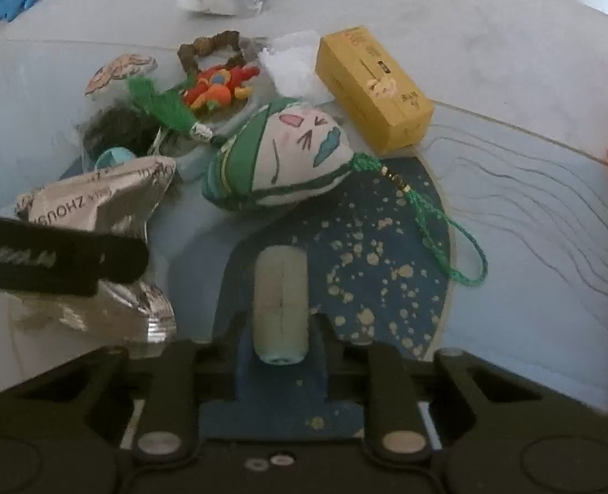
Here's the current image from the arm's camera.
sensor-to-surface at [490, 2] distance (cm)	34.2
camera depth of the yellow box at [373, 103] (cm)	21.9
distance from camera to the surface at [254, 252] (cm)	21.0
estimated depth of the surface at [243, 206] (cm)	21.0
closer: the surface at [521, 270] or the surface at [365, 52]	surface at [521, 270]
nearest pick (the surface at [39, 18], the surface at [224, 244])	surface at [224, 244]
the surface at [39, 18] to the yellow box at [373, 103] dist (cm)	54.9
